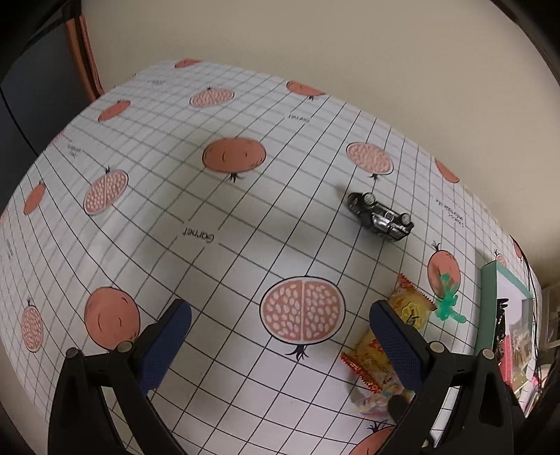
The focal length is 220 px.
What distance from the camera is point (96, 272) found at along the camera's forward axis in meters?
0.155

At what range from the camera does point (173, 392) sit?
129mm

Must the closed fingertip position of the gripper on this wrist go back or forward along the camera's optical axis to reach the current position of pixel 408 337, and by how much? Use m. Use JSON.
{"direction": "back", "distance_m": 0.061}

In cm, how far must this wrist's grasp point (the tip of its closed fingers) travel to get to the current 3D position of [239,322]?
5.3

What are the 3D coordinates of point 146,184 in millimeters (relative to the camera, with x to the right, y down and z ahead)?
(-146, -62, 199)

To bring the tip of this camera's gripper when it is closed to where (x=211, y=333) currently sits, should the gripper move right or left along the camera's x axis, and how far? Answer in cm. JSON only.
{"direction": "left", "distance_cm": 5.4}

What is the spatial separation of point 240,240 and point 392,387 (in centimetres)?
18.4

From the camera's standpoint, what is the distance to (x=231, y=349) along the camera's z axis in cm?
15.2

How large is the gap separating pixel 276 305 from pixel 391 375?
11.4cm

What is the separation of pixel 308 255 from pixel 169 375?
162 mm

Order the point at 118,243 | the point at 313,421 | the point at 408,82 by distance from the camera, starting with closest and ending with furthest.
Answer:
the point at 313,421, the point at 118,243, the point at 408,82

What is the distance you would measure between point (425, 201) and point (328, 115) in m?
0.191

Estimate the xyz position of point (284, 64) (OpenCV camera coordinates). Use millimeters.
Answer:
(10, -327, 298)

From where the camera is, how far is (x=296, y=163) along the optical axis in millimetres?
232

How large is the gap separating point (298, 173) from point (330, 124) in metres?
0.118

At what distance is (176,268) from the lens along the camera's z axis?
17.1 centimetres

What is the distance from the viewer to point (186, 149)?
22.4 centimetres

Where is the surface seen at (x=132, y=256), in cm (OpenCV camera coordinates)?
(-13.8, 1.5, 16.8)

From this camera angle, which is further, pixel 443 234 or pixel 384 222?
pixel 443 234

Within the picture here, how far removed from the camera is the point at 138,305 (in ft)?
0.500

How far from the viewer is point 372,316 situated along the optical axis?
0.330 feet

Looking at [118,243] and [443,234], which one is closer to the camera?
[118,243]

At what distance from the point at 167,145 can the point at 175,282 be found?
0.173 m

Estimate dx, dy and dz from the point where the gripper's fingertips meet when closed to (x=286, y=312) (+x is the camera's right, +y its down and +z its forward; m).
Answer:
(0.006, 0.023, 0.039)

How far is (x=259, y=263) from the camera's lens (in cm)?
18.3

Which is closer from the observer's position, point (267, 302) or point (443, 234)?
point (267, 302)

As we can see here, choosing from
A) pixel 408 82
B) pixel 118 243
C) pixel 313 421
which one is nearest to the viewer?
pixel 313 421
